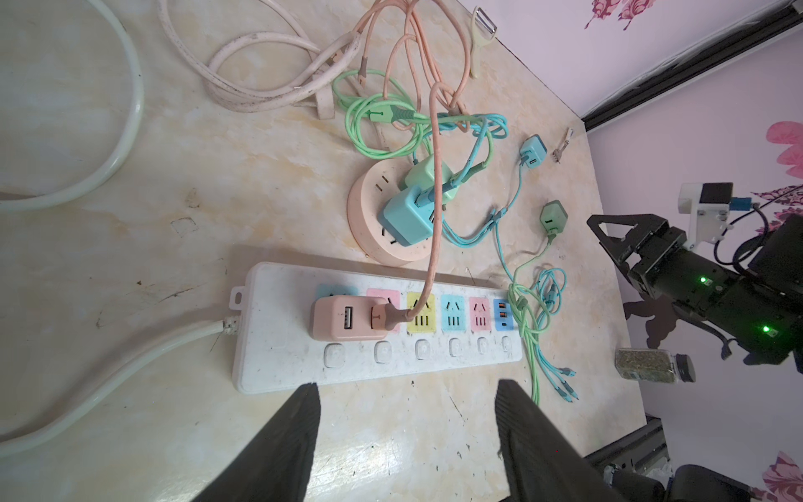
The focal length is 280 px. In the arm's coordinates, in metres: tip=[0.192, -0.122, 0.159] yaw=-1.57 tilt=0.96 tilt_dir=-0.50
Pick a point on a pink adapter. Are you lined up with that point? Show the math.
Pink adapter: pixel (348, 319)
Spot straight below the gripper: (288, 369)
Offset right in the image ≈ 0.014 m
Offset up in the image ≈ 0.030 m
Image right, in the arm's axes = (cos(yaw), sin(yaw)) = (cos(-1.57), sin(-1.57)) = (0.001, -1.000)
Image up, in the arm's axes = (-sin(yaw), cos(yaw)) = (1.000, 0.001)
Move = offset right × image right + offset up × image up = 0.014 × (0.001, -1.000) + 0.030 × (1.000, 0.001) = (0.030, -0.014) m
New position = tip + move = (0.192, -0.122) + (0.030, -0.014) = (0.222, -0.136) m
Distance to move = √(0.030² + (-0.014)²) = 0.033 m
Lined up (within 0.02 m)? 0.033 ≥ 0.02, so no
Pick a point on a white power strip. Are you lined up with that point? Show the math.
White power strip: pixel (277, 339)
Spot straight below the gripper: (288, 369)
Offset right in the image ≈ -0.017 m
Offset up in the image ≈ 0.020 m
Image right, in the arm's axes = (cos(yaw), sin(yaw)) = (cos(-1.57), sin(-1.57)) = (0.001, -1.000)
Image up, in the arm's axes = (-sin(yaw), cos(yaw)) = (1.000, 0.001)
Move = offset right × image right + offset up × image up = -0.017 × (0.001, -1.000) + 0.020 × (1.000, 0.001) = (0.020, 0.017) m
New position = tip + move = (0.192, -0.122) + (0.020, 0.017) = (0.212, -0.105) m
Distance to move = √(0.020² + 0.017²) = 0.026 m
Lined up (within 0.02 m)? 0.026 ≥ 0.02, so no
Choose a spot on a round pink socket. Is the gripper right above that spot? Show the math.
Round pink socket: pixel (369, 218)
Spot straight below the gripper: (288, 369)
Offset right in the image ≈ 0.049 m
Offset up in the image ≈ 0.118 m
Image right, in the arm's axes = (cos(yaw), sin(yaw)) = (cos(-1.57), sin(-1.57)) = (0.001, -1.000)
Image up, in the arm's axes = (-sin(yaw), cos(yaw)) = (1.000, 0.001)
Move = offset right × image right + offset up × image up = 0.049 × (0.001, -1.000) + 0.118 × (1.000, 0.001) = (0.118, -0.049) m
New position = tip + move = (0.192, -0.122) + (0.118, -0.049) = (0.310, -0.171) m
Distance to move = √(0.118² + (-0.049)²) = 0.128 m
Lined up (within 0.02 m)? 0.128 ≥ 0.02, so no
